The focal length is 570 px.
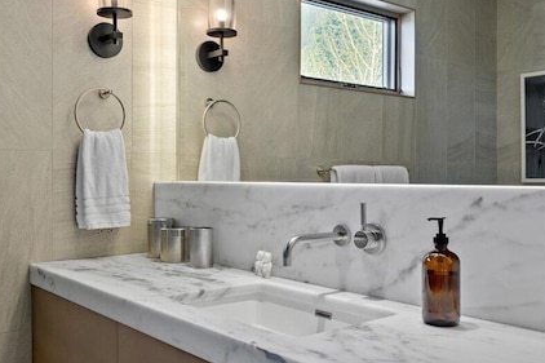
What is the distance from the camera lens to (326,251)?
1.49m

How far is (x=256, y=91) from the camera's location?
5.99ft

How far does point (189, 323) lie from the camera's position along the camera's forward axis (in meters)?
1.10

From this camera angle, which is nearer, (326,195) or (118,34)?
(326,195)

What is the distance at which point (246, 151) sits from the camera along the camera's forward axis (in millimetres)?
1865

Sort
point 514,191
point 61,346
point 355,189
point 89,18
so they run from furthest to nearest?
1. point 89,18
2. point 61,346
3. point 355,189
4. point 514,191

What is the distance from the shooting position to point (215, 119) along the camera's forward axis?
78.6 inches

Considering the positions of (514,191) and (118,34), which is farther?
(118,34)

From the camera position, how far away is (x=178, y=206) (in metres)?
2.04

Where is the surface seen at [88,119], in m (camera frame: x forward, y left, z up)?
(1.99, 0.65, 0.22)

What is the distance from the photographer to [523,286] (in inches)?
43.4

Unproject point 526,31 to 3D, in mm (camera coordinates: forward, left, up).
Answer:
(1003, -438, 259)

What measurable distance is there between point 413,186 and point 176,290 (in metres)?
0.65

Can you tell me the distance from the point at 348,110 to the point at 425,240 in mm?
386

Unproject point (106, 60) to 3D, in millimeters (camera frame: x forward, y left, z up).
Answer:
(2030, 595, 435)

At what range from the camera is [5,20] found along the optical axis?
181 cm

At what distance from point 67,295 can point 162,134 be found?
0.75m

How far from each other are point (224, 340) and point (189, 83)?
1262mm

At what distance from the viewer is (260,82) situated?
1.81 m

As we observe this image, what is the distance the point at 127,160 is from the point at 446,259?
1.33 metres

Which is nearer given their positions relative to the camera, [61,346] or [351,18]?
[351,18]

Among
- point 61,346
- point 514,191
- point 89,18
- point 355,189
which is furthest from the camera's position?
point 89,18

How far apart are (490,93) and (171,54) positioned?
1.37m
